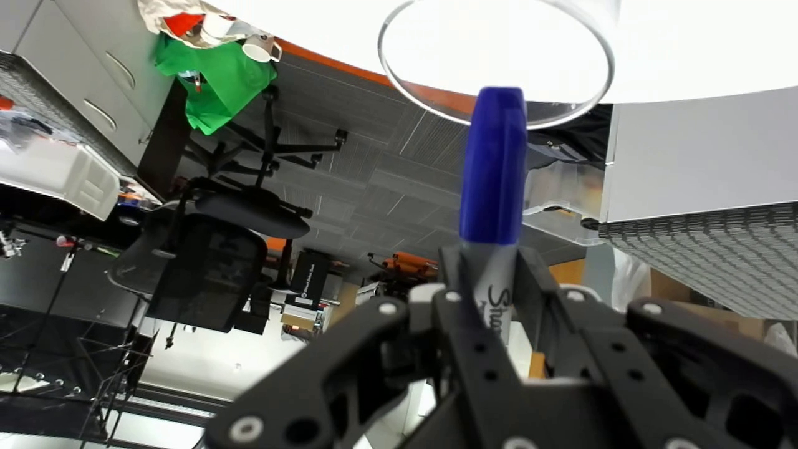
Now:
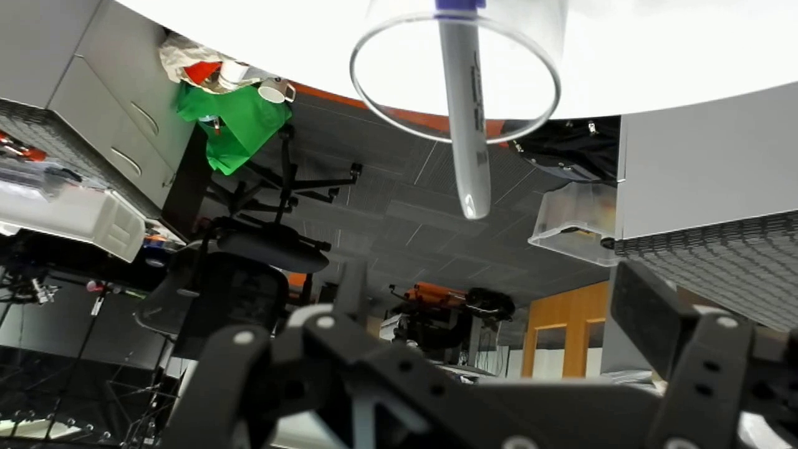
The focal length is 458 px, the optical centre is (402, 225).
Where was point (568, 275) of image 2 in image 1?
[545, 252]
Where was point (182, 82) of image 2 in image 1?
[161, 34]
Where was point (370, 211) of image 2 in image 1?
[353, 178]
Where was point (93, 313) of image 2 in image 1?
[63, 269]
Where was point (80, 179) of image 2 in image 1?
[50, 132]
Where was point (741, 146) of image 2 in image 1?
[731, 137]
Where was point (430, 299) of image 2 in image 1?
[408, 269]
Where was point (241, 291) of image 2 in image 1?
[218, 254]
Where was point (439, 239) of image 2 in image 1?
[421, 210]
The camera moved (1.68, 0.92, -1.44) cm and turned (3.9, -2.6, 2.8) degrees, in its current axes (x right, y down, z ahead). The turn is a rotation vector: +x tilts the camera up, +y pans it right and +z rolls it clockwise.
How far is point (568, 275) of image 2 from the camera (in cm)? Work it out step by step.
In image 1: (545, 252)
Lens distortion: small
With the camera's turn undone = (545, 252) rotated by (-3.9, 2.6, -2.8) degrees = (571, 276)
Disparity in x = 571 - 568 = 3 px, too small to triangulate
Depth by eye ≈ 348.8 cm
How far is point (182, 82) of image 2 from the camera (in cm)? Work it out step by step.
In image 1: (161, 34)
Lens distortion: small
With the camera's turn undone = (161, 34) rotated by (-3.9, 2.6, -2.8) degrees = (185, 84)
Disparity in x = 185 - 182 = 3 px, too small to triangulate
Depth by eye ≈ 166.8 cm
